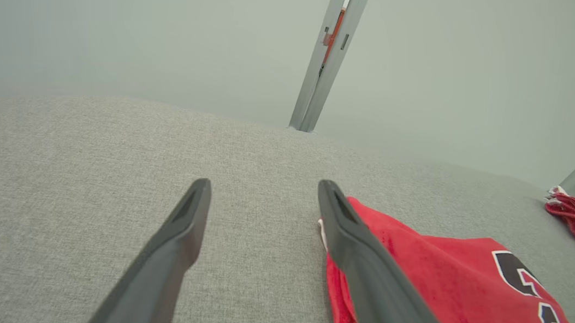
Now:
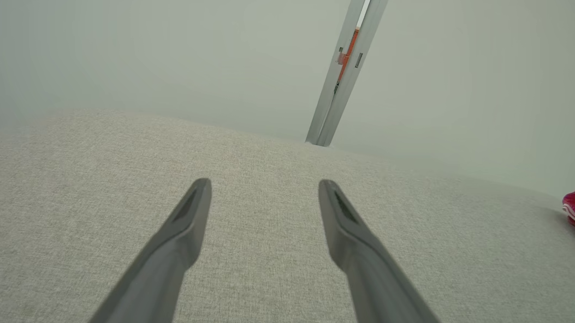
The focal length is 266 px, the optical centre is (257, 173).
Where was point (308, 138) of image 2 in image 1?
[291, 123]
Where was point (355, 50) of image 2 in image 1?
[341, 31]
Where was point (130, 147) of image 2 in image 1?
[96, 132]
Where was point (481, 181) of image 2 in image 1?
[462, 169]
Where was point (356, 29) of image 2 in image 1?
[342, 10]
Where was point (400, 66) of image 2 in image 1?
[386, 49]
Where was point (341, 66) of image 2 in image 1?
[326, 48]
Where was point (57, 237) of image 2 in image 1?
[7, 237]
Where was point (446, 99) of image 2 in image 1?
[431, 84]
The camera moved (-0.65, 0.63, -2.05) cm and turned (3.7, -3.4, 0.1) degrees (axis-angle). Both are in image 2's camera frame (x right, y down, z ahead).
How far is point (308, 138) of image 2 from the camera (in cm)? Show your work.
Same point in image 1: (291, 123)
Lens distortion: small
Corrected for the turn = (291, 123) rotated by (-3.7, 3.4, -0.1) degrees = (307, 140)
Shift in y = 140 - 138 = 2 px, too small to triangulate
Estimated depth: about 77.9 cm
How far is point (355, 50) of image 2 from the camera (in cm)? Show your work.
Same point in image 1: (341, 31)
Lens distortion: small
Corrected for the turn = (341, 31) rotated by (-3.7, 3.4, -0.1) degrees = (355, 50)
Shift in x = 355 - 355 = 0 px, too small to triangulate
Estimated depth: about 64.8 cm
